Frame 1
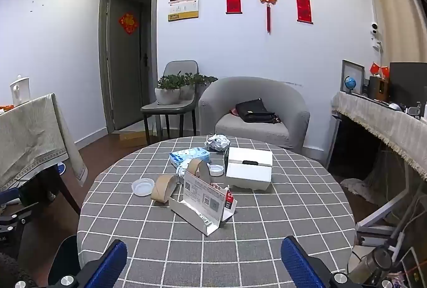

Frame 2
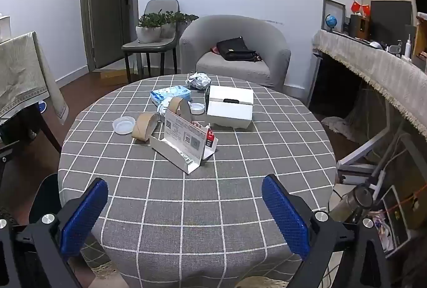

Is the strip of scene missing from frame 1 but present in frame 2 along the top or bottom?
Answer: bottom
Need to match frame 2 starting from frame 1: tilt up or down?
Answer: down
